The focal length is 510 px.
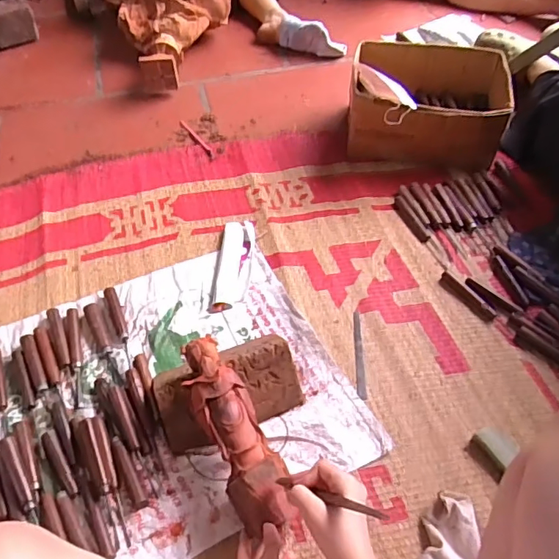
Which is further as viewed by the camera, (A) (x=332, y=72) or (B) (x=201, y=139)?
(A) (x=332, y=72)

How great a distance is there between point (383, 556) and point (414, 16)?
147.3 cm

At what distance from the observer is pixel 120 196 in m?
1.08

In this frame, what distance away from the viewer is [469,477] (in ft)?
2.33

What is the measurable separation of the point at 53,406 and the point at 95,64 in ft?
3.35

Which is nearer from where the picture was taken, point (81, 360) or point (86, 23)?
point (81, 360)

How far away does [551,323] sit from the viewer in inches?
33.65

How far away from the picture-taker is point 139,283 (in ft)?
3.04

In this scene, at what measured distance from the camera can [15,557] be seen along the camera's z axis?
1.071 ft

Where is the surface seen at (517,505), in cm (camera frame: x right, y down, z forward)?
(18.7, 17.7, 39.9)

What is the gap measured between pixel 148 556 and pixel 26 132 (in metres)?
1.02

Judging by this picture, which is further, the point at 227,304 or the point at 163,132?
the point at 163,132

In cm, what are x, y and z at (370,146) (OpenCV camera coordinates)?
(19.6, -28.6, 108.9)

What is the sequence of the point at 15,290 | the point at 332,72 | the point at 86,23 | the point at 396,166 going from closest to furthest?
the point at 15,290, the point at 396,166, the point at 332,72, the point at 86,23

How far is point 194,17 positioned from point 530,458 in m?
1.35

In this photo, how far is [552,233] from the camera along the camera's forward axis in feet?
3.20

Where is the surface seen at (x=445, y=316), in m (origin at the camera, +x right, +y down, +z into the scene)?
(0.290, 0.065, 0.883)

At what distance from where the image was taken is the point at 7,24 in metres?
1.43

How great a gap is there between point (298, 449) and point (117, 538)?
10.52 inches

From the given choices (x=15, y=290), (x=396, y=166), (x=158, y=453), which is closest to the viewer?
(x=158, y=453)

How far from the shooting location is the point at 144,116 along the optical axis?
1253mm

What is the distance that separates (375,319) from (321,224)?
24.5 cm

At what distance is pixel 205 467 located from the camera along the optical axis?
2.374 ft
